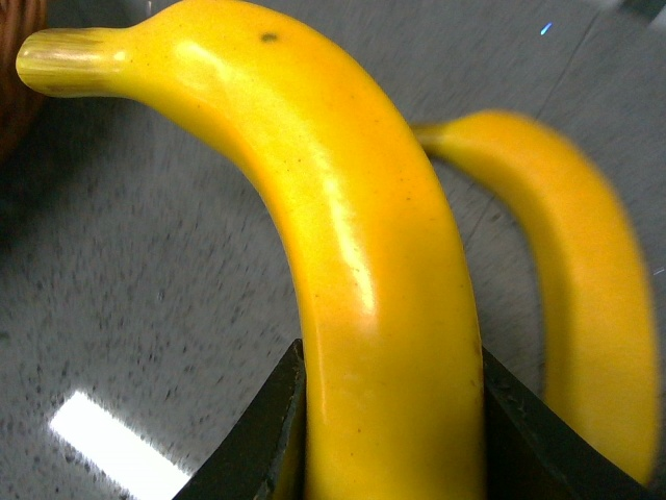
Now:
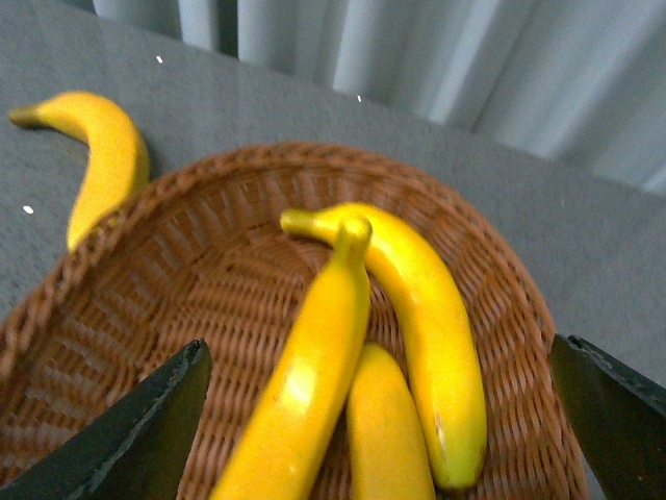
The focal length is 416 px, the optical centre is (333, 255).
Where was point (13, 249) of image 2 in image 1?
hidden
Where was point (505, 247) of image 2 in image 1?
out of view
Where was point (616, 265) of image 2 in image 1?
out of view
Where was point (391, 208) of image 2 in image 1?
out of view
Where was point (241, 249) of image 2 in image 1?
out of view
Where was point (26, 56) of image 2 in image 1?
[382, 20]
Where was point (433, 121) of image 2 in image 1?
out of view
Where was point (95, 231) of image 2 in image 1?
out of view
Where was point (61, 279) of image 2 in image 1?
out of view
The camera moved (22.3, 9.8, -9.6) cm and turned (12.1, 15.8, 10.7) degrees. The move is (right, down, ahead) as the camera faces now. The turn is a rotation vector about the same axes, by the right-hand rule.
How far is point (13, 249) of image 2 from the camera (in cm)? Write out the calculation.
In image 1: hidden, so can't triangulate
Depth by eye: about 26.8 cm
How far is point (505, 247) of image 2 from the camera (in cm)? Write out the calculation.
In image 1: out of view, so can't triangulate
Depth by eye: about 25.4 cm
